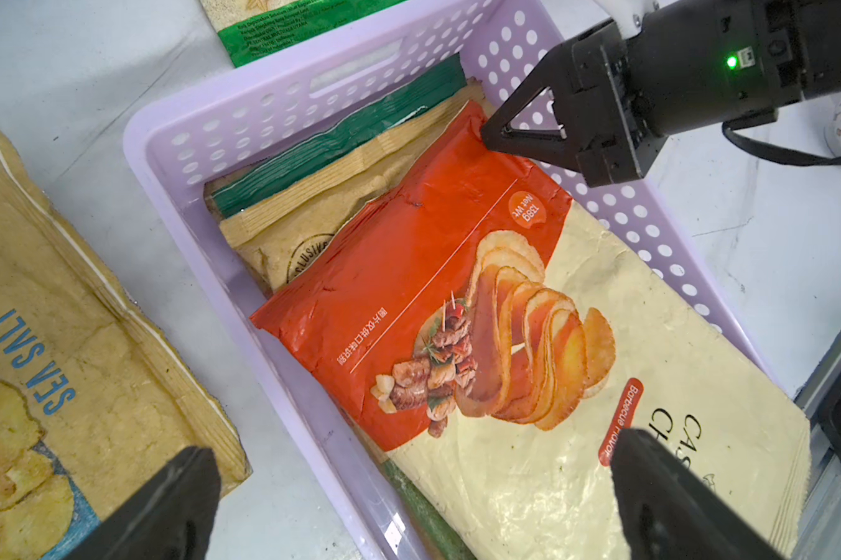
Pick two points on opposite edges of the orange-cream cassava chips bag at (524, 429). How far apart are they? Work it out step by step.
Actual size ~ 17.0 cm
Edges: (440, 512), (669, 288)
Size in pixels = sqrt((669 - 440)**2 + (512 - 288)**2) = 320 px
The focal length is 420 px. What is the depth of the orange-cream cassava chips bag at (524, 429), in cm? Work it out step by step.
Depth = focal length * actual size / size in pixels = 420 * 17.0 / 320 = 22.3 cm
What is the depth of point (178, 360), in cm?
20.8
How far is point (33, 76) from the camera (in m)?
0.233
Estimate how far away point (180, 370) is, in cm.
20.7
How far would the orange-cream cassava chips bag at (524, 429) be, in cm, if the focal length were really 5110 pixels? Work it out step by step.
Depth = focal length * actual size / size in pixels = 5110 * 17.0 / 320 = 271.5 cm
